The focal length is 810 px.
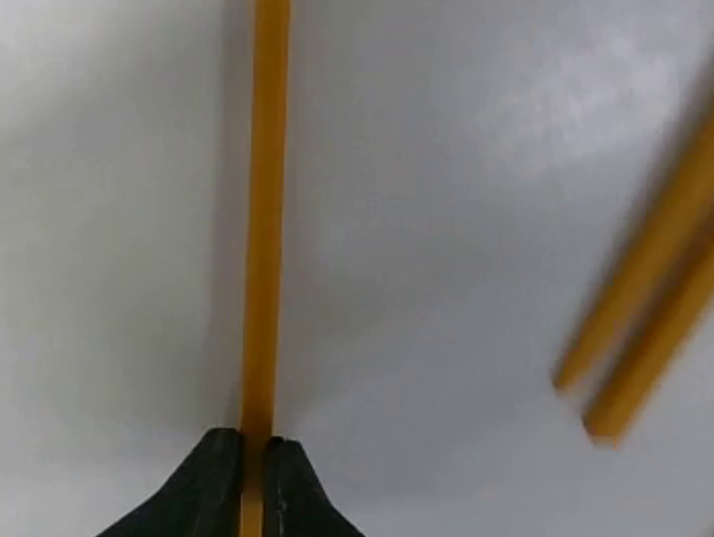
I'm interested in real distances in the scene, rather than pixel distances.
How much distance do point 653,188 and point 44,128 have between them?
0.329ft

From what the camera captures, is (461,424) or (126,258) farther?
(461,424)

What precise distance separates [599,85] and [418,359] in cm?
5.6

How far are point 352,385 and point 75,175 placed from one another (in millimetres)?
63

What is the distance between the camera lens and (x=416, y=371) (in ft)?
0.504

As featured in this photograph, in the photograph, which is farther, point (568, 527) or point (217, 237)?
point (568, 527)

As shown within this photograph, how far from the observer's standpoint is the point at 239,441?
138 millimetres

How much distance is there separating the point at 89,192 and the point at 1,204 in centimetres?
1.4

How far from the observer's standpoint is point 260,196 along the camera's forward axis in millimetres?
130

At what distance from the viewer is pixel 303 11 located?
0.120 metres

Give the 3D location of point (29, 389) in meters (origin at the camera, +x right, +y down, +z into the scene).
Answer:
(-0.059, 0.022, 0.140)

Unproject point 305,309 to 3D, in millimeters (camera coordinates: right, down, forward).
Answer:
(-9, 7, 143)

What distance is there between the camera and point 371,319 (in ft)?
0.480

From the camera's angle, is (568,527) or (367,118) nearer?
(367,118)

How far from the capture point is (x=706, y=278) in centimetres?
15.2

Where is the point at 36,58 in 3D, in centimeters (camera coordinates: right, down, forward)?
(-4.6, -3.0, 11.5)

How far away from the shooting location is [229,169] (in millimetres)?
129

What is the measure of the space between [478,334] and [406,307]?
0.016 m

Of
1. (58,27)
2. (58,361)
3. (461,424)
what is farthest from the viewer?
(461,424)

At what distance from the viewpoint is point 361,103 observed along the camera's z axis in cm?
12.8

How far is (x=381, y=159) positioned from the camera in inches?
5.22

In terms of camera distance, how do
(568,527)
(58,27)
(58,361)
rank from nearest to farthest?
1. (58,27)
2. (58,361)
3. (568,527)

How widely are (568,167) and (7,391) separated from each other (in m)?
0.105
